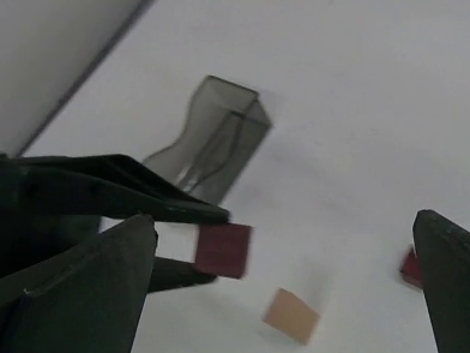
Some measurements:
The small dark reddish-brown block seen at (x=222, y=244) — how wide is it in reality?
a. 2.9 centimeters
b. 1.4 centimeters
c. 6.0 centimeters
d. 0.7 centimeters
a
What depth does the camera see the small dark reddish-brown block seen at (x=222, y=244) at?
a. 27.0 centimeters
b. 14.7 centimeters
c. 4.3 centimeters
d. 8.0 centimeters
a
